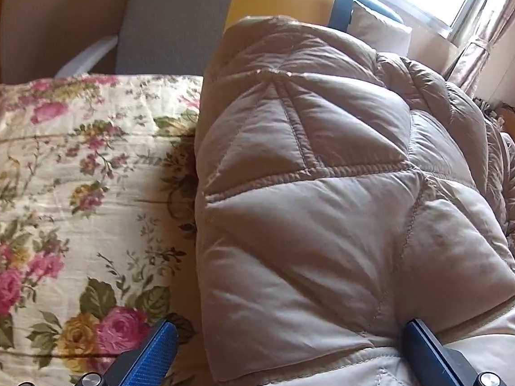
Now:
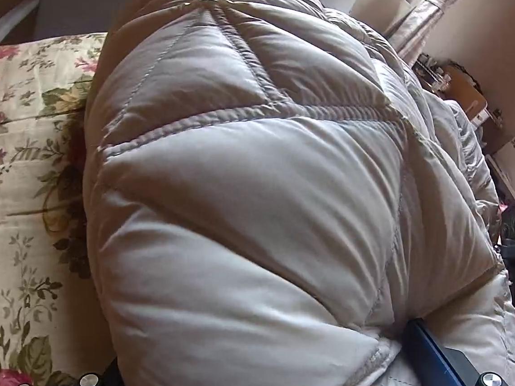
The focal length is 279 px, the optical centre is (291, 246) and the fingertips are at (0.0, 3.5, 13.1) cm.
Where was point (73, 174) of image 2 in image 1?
[192, 181]
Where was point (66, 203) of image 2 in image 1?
[189, 201]
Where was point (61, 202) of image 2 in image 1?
[184, 199]
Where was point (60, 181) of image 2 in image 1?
[182, 184]
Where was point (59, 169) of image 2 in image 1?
[180, 175]
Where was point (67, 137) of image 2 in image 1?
[184, 154]
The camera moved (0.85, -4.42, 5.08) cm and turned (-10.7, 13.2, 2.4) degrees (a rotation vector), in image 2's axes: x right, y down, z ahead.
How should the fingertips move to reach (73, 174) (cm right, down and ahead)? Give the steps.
Match in image 1: (192, 181)
Lens distortion: too large to triangulate
Depth ≈ 14.2 cm
Right of the camera ≈ -14.9 cm
Down from the camera ≈ -4.9 cm
Offset = (right, down, depth) - fingertips = (-14.9, -4.9, 14.2) - (0.0, 3.5, 13.1) = (-14.9, -8.4, 1.1) cm
Between the fingers? no
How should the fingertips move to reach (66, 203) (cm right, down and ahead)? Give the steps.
Match in image 1: (189, 201)
Lens distortion: too large to triangulate
Depth ≈ 13.2 cm
Right of the camera ≈ -14.2 cm
Down from the camera ≈ -2.7 cm
Offset = (right, down, depth) - fingertips = (-14.2, -2.7, 13.2) - (0.0, 3.5, 13.1) = (-14.2, -6.2, 0.1) cm
Between the fingers? no
